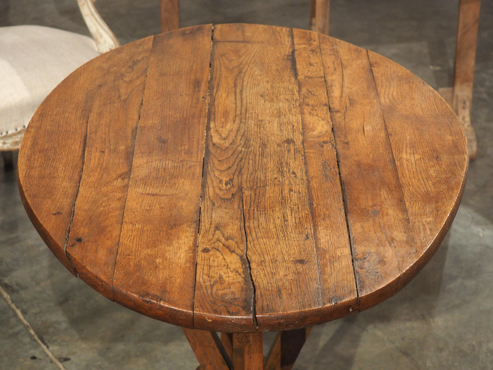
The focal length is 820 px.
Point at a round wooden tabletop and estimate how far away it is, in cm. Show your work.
Position in the image: (242, 176)
Edges: (21, 172), (463, 179)
Apparent size = √((463 − 21)² + (179 − 172)²) = 442 px
Actual size ≈ 78.0 cm
Distance = focal length × actual size / apparent size = 820 × 78.0 / 442 = 144.7 cm
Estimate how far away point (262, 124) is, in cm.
157.1
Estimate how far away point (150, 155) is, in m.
1.495
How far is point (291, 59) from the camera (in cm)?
176.0
